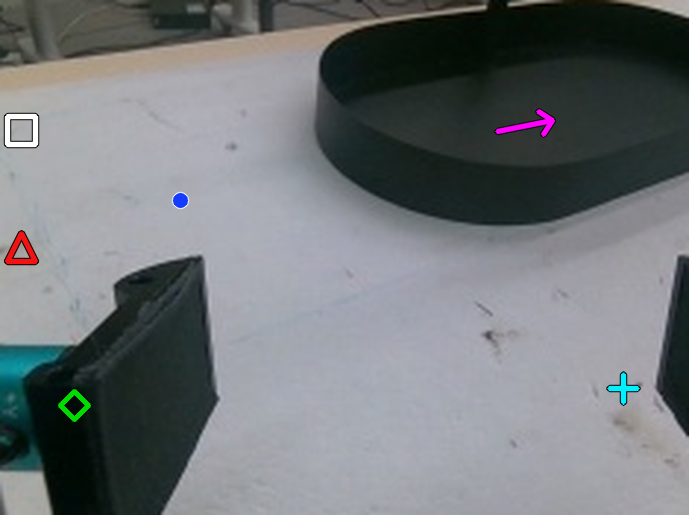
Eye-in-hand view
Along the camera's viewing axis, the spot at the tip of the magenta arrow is 35.2 cm out.
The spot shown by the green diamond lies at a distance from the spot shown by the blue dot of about 21.1 cm.
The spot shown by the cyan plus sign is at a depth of 20.5 cm.
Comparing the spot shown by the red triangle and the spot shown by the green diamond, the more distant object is the spot shown by the red triangle.
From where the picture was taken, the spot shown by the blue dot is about 26.9 cm away.
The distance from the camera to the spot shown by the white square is 30.3 cm.
